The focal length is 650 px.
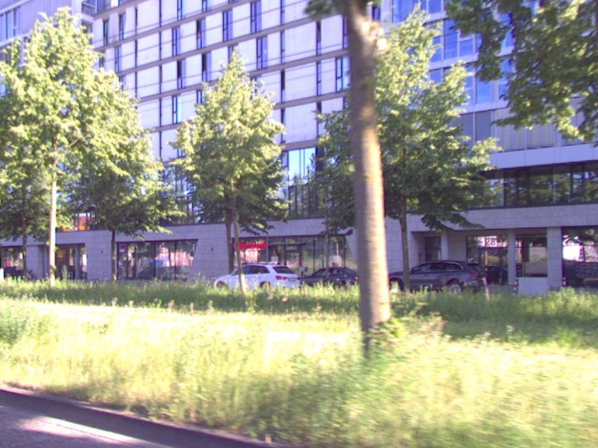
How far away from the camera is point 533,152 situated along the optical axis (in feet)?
126

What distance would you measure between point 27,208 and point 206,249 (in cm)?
1477

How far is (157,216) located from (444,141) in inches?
785

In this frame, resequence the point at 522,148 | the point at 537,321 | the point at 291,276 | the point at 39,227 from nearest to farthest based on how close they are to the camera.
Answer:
1. the point at 537,321
2. the point at 291,276
3. the point at 522,148
4. the point at 39,227

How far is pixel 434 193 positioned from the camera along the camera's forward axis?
99.8ft

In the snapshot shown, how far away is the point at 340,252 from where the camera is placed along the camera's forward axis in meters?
47.7

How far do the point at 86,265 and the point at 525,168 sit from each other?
1926 inches

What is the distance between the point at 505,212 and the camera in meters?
41.3

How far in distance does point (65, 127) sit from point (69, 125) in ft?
0.62

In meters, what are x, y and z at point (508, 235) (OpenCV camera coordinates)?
(12.85, 0.77, 43.33)

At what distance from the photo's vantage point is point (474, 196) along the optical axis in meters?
29.7

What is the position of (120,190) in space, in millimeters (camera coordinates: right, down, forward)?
(-10815, -1977, 38587)

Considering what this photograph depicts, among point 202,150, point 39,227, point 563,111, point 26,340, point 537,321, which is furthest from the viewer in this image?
point 39,227

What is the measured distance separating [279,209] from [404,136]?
10.7m

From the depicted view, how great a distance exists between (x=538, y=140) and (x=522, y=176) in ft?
17.1

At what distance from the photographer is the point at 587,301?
49.5 feet

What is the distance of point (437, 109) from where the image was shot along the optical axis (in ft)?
92.4

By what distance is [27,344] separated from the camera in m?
7.48

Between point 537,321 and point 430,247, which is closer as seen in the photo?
point 537,321

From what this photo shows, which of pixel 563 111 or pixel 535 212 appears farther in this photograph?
pixel 535 212

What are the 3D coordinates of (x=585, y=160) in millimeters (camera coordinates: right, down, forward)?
(14731, -3187, 36942)

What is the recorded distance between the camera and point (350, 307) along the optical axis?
634 inches

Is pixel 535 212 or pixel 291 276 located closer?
pixel 291 276
